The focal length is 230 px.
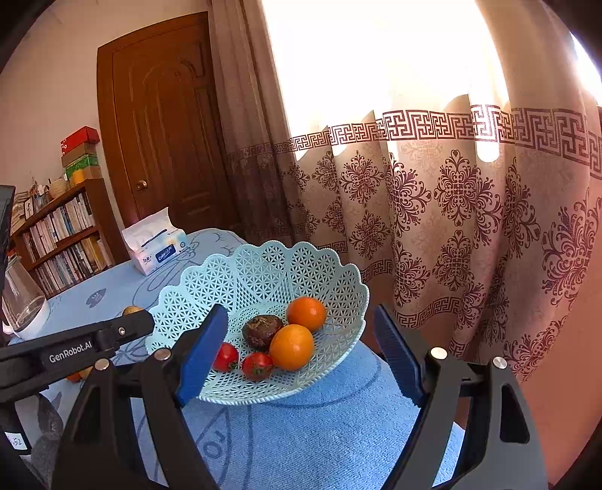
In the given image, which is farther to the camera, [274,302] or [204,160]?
[204,160]

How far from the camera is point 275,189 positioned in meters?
1.051

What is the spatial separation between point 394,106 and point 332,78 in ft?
1.161

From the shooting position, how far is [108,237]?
3.236 feet

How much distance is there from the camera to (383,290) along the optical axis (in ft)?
2.309

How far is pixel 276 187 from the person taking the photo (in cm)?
104.8

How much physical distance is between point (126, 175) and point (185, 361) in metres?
1.517

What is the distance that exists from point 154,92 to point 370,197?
4.625ft

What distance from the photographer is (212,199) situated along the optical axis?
1.364m

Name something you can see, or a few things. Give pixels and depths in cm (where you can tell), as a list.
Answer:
- clear jug [22, 301]
- wooden door [166, 132]: 111.4 cm
- dark wrinkled fruit [263, 330]: 20.3 cm
- basket [263, 256]: 30.0 cm
- patterned curtain [452, 211]: 37.2 cm

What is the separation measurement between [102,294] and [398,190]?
0.621 m

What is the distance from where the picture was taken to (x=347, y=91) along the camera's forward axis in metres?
0.497

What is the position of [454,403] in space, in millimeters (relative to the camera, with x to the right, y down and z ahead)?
(44, 44, 43)

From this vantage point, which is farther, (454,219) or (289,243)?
(289,243)

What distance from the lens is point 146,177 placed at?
1148 mm

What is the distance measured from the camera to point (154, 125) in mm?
1063

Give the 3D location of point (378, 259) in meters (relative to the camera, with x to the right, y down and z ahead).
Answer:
(0.239, 0.036, 0.661)
